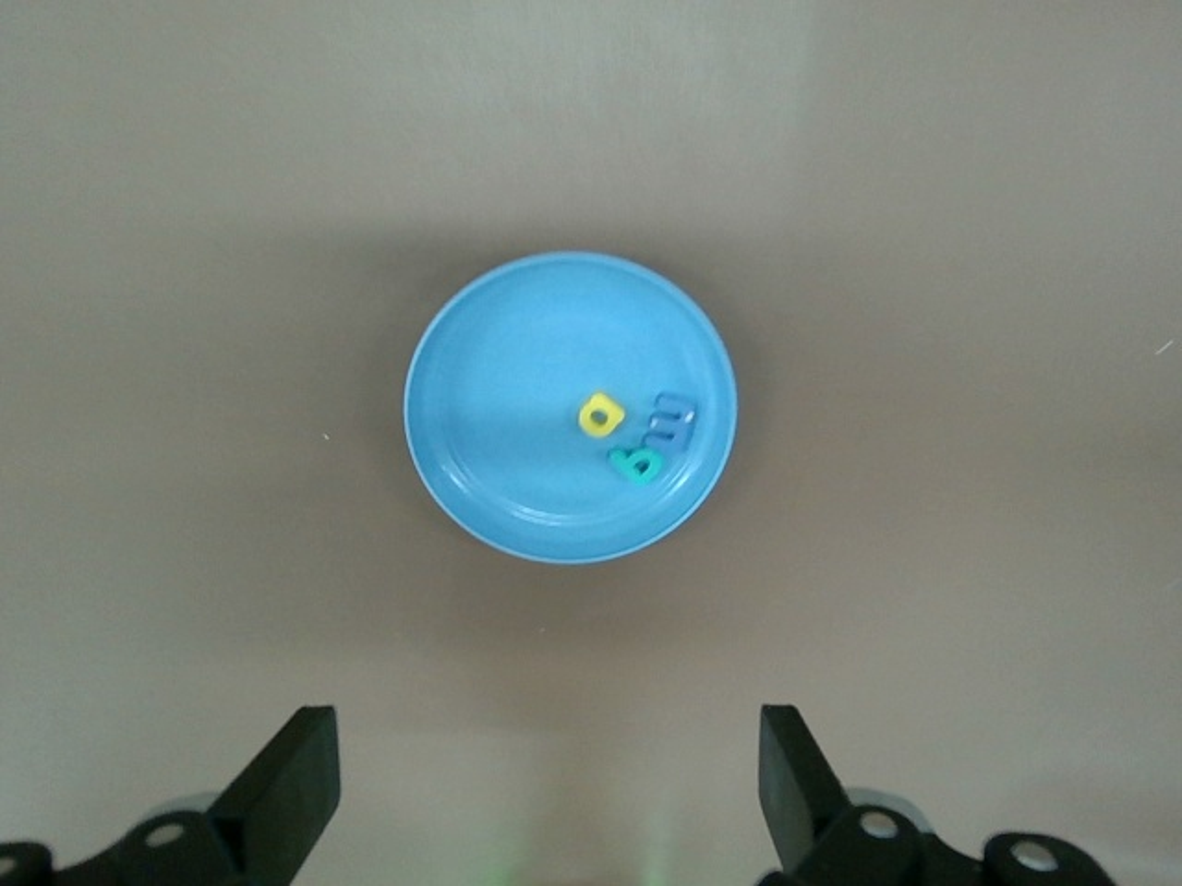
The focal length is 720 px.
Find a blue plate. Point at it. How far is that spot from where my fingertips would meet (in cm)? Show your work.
Where the fingertips would meet: at (551, 721), depth: about 16.4 cm
Blue plate: at (551, 331), depth: about 42.5 cm
Ahead = object depth - fingertip depth = 42.5 - 16.4 = 26.1 cm
Right of the fingertips: about -1.7 cm
Down from the fingertips: about -13.3 cm
Straight-line distance = sqrt(ahead^2 + right^2 + down^2) = sqrt(26.1^2 + (-1.7)^2 + (-13.3)^2) = 29.3 cm
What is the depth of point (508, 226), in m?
0.405
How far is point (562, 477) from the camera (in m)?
0.462
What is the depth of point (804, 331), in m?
0.439
